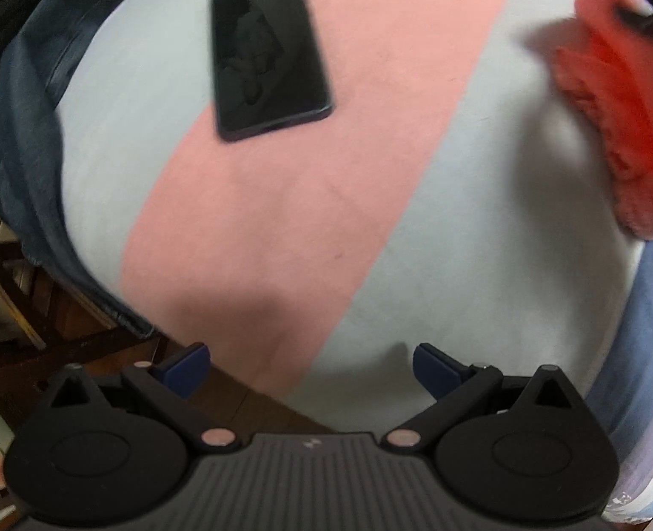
**Question:** Estimate the distance from the camera to pixel (548, 345). Measure in cm. Answer in a sentence.
**Answer:** The estimated depth of pixel (548, 345) from the camera is 14.6 cm.

**Question:** Tell me the distance from the viewpoint to pixel (189, 421). Measure in cm. Answer in a sentence.
**Answer:** Pixel (189, 421) appears at a camera distance of 6.3 cm.

**Question:** the depth at pixel (112, 150) in cm? Answer in a sentence.
**Answer:** The camera is separated from pixel (112, 150) by 16.3 cm.

**Question:** Guess how far pixel (397, 22) is from the lens. Measure in cm. Answer in a sentence.
**Answer:** Along the camera's viewing axis, pixel (397, 22) is 14.3 cm out.

**Question:** From where this photo was taken, how far away is pixel (342, 299) in cm? Answer in a sentence.
**Answer:** In camera coordinates, pixel (342, 299) has a depth of 15.6 cm.

**Question:** Estimate how far from the lens pixel (539, 189) is. Measure in cm. Answer in a sentence.
**Answer:** The distance from the camera to pixel (539, 189) comes out to 14.2 cm.

**Question:** How far are pixel (397, 22) and pixel (548, 345) from each other in cm? Answer in a sentence.
**Answer:** Measured point to point, pixel (397, 22) and pixel (548, 345) are 20.6 cm apart.

**Question:** Checking: how far is pixel (360, 362) from my camera right now in cm? Answer in a sentence.
**Answer:** The estimated depth of pixel (360, 362) from the camera is 15.8 cm.

